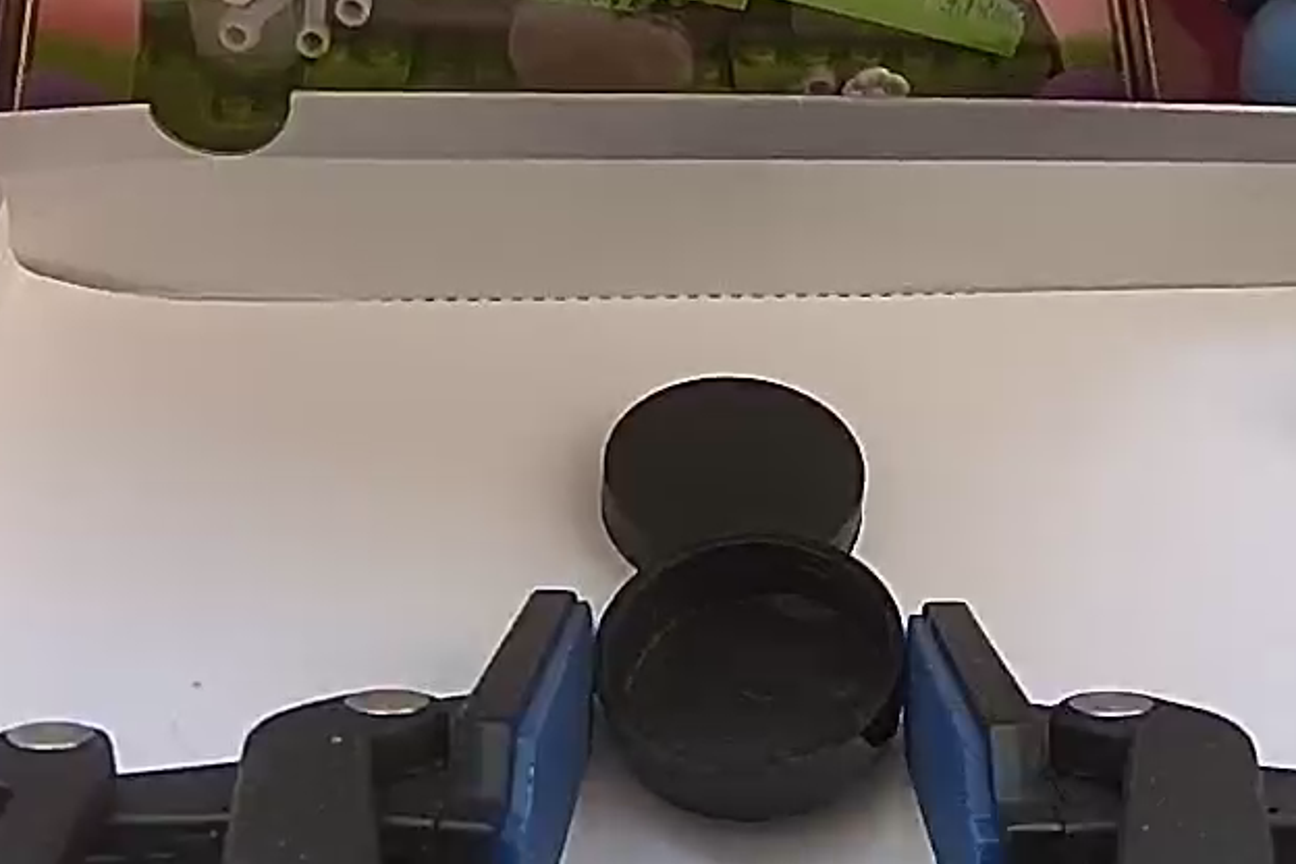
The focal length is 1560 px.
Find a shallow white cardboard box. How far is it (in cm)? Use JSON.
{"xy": [196, 439], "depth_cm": 19.7}
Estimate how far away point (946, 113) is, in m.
0.219
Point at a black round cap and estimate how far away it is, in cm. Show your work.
Position in the image: (715, 457)
Edge pixels: (603, 479), (860, 455)
Size in pixels = sqrt((860 - 603)^2 + (479 - 455)^2) = 258 px
Physical size ≈ 3.3 cm
Depth = focal length * physical size / size in pixels = 1560 * 3.3 / 258 = 20.0 cm
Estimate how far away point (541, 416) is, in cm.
20.7
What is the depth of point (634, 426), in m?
0.199
